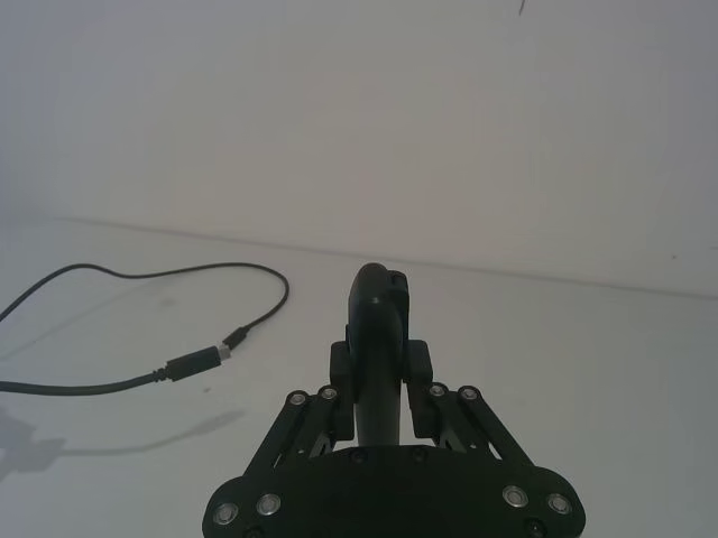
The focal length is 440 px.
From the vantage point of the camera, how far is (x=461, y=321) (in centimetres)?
51.9

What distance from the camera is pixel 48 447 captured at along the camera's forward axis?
355 mm

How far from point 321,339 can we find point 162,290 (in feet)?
0.750

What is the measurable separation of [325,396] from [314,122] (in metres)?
0.516

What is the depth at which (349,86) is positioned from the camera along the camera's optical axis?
56.5 cm

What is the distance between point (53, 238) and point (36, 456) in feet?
1.417

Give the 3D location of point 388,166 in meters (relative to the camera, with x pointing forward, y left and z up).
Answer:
(0.605, -0.038, 0.141)

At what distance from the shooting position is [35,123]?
0.735 m

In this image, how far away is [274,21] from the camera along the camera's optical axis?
1.818 feet

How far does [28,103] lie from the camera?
71.8 centimetres

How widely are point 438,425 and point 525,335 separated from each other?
38.6 cm

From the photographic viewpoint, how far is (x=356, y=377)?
0.524ft

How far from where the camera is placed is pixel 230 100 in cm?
61.8

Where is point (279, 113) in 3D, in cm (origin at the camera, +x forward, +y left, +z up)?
(60.9, 11.2, 21.5)

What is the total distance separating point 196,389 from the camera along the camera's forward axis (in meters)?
0.414

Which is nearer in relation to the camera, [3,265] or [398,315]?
[398,315]

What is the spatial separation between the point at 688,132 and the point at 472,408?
0.514m

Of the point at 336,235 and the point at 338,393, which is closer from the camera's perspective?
the point at 338,393

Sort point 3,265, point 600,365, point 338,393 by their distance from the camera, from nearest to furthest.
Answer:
point 338,393
point 600,365
point 3,265

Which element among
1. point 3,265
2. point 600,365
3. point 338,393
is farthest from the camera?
point 3,265

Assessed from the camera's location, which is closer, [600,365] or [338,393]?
[338,393]

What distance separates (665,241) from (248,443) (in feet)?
1.794

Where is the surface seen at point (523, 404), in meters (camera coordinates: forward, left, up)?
(0.405, -0.150, -0.125)
